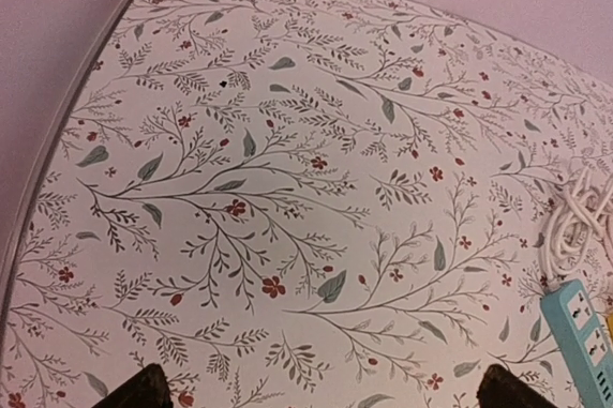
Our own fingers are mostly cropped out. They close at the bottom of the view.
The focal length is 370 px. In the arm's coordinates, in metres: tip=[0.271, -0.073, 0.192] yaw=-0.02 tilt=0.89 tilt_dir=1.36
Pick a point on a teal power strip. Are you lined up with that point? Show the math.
Teal power strip: pixel (569, 315)
Spot straight below the gripper: (268, 372)
Error right in the image ~ 0.298 m
Error up in the image ~ 0.035 m
Image right, in the arm's axes = (cos(yaw), sin(yaw)) = (cos(-0.02), sin(-0.02)) = (1.000, -0.020)
Image up, in the arm's axes = (-sin(yaw), cos(yaw)) = (0.020, 1.000)
Move = error right * image right + error up * image up = 0.298 * (1.000, -0.020) + 0.035 * (0.020, 1.000) = (0.299, 0.029) m
New position = tip + move = (0.271, -0.073) + (0.299, 0.029) = (0.570, -0.044) m
Length of the move = sqrt(0.299**2 + 0.029**2) = 0.300 m
Lined up (within 0.02 m)? 0.300 >= 0.02, so no
